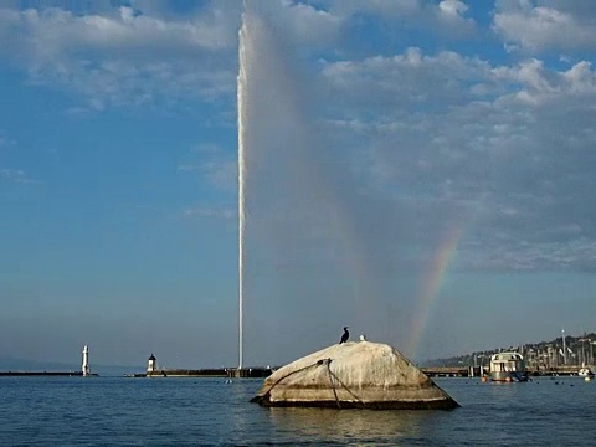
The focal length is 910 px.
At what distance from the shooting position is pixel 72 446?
38.3 meters

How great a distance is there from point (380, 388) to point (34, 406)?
32101mm

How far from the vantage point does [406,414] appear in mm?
55237

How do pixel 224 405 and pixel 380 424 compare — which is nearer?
pixel 380 424

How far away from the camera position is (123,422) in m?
53.7

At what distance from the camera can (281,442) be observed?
1531 inches

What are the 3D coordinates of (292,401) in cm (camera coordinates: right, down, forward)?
(-38, 1216, 6201)

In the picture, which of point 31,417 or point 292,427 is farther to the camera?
point 31,417

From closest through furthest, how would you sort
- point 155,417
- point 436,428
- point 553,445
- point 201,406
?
point 553,445, point 436,428, point 155,417, point 201,406

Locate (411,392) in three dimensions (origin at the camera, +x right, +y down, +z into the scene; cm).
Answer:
(736, 1100, 5916)

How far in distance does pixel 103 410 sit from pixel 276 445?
112ft

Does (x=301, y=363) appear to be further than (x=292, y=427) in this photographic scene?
Yes

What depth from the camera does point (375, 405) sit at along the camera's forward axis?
58511mm

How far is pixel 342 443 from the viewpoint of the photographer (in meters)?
38.0

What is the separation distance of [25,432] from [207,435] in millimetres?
9663

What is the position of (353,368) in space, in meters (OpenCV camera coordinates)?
(3.56, 9.34, 58.76)

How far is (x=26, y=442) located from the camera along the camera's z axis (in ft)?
132

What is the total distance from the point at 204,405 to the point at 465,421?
29382 mm

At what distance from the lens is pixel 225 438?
1640 inches

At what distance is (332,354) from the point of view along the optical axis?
59633 mm

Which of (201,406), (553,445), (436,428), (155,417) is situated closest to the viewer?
(553,445)

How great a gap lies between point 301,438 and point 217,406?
33589mm

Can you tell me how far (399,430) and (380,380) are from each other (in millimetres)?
13829
